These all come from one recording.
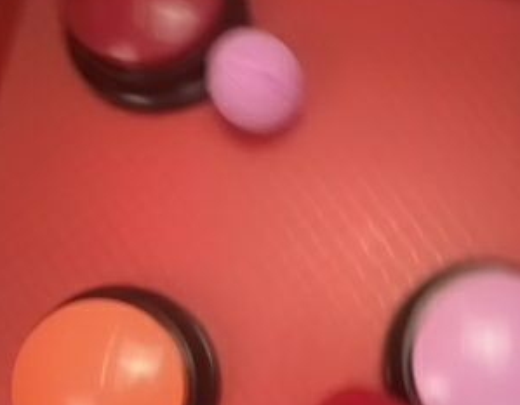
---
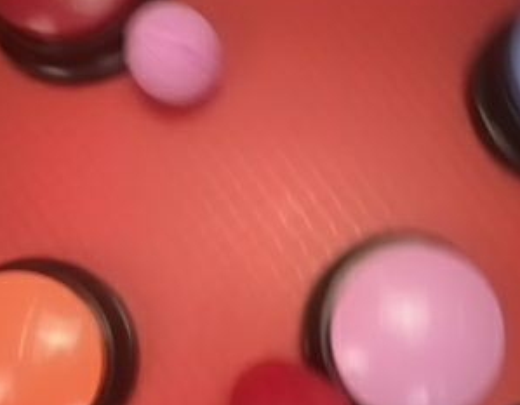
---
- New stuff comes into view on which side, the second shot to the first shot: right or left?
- left
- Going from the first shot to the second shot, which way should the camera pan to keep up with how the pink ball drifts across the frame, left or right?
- left
